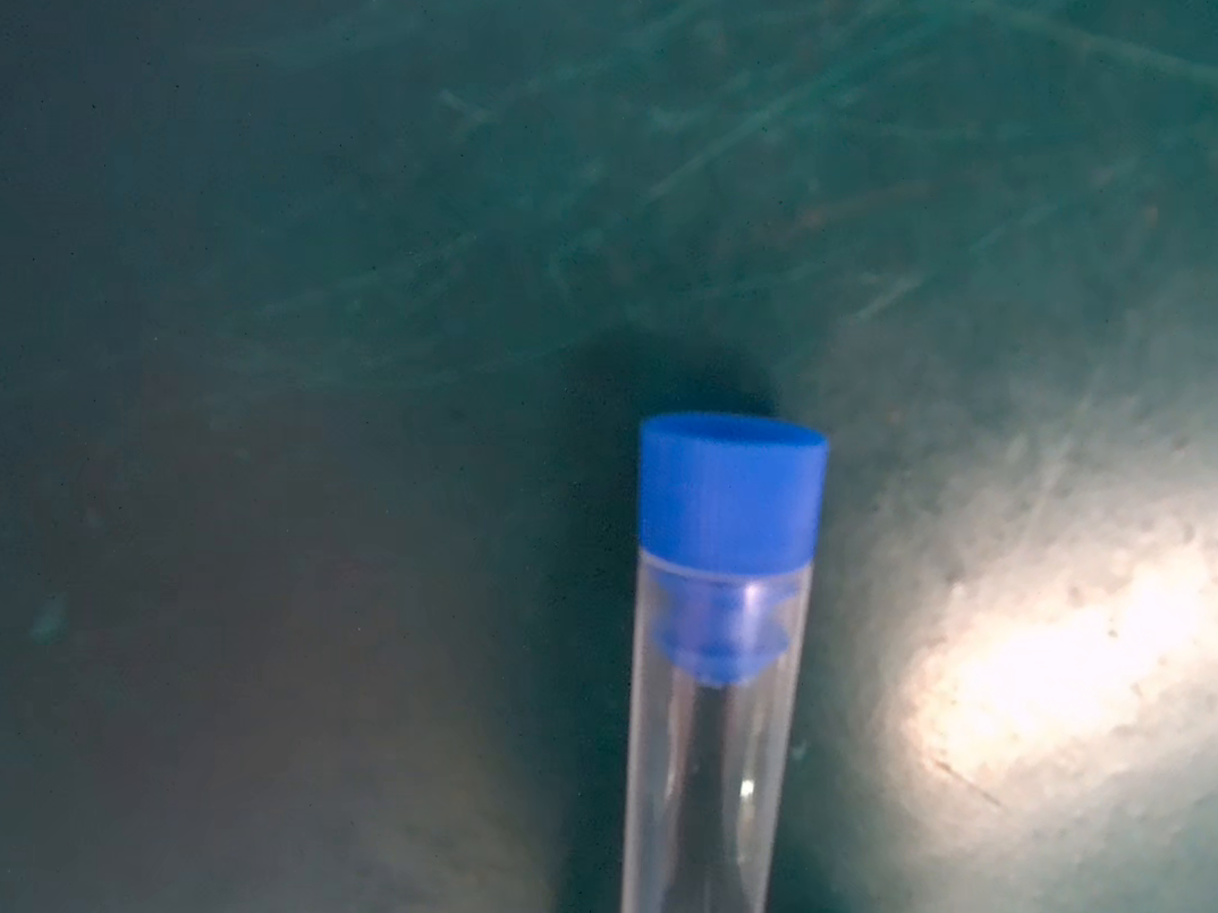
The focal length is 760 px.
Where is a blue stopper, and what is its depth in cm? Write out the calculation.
Position in the image: (734, 473)
Edge pixels: (640, 490), (820, 500)
Size in pixels = √((820 − 640)² + (500 − 490)²) = 180 px
True size ≈ 1.5 cm
Distance from the camera = focal length × true size ÷ size in pixels = 760 × 1.5 ÷ 180 = 6.3 cm
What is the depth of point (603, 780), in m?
0.083
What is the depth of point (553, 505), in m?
0.073
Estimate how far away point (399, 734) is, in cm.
8.1
